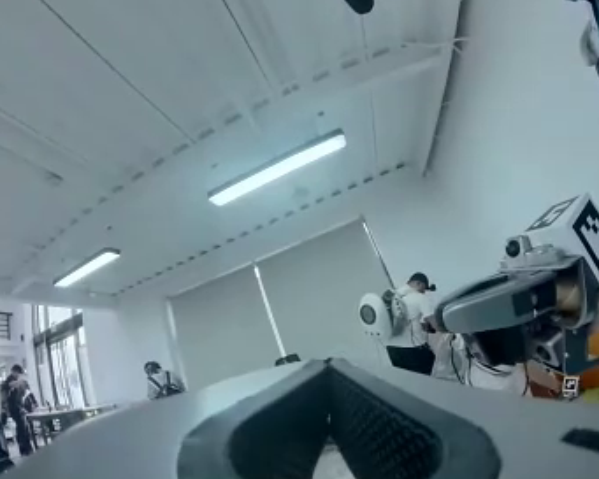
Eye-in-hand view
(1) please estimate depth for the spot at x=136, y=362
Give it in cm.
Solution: 397.6
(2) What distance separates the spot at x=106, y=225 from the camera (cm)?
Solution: 246.1
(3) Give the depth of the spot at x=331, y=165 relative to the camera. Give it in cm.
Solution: 277.1
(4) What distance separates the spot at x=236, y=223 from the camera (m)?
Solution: 3.361
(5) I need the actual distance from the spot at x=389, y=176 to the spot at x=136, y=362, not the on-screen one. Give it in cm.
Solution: 496.2
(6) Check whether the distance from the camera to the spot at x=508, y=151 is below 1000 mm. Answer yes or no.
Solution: No.
